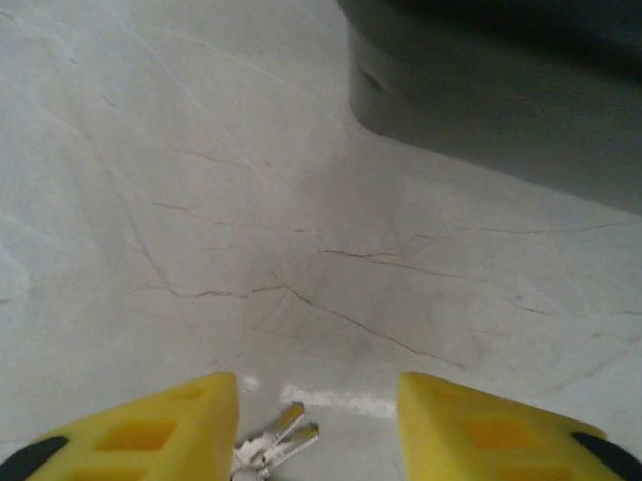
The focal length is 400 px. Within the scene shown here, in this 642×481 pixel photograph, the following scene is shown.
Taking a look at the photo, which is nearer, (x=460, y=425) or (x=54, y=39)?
(x=460, y=425)

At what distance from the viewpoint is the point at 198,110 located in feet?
0.385

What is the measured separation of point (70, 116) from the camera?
12.0 cm

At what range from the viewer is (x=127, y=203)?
12.2 centimetres

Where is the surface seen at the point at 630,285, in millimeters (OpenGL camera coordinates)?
(88, -13, -115)

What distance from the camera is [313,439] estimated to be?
12.7cm

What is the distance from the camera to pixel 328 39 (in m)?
0.112

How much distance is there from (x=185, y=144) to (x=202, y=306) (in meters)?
0.050

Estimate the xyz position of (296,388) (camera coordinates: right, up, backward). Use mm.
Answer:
(-8, -46, -126)

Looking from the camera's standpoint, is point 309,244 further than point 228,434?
Yes

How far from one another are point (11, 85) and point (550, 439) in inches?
6.39

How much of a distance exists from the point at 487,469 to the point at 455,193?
0.076 metres

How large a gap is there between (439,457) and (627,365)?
89 millimetres

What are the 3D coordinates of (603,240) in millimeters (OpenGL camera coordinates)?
(80, 0, -114)

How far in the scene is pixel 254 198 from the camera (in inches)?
4.70

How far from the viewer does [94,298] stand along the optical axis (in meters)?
0.127

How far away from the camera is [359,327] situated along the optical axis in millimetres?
122

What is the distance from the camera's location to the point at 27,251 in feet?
0.416

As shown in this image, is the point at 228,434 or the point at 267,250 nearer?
the point at 228,434

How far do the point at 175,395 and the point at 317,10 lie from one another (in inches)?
4.09
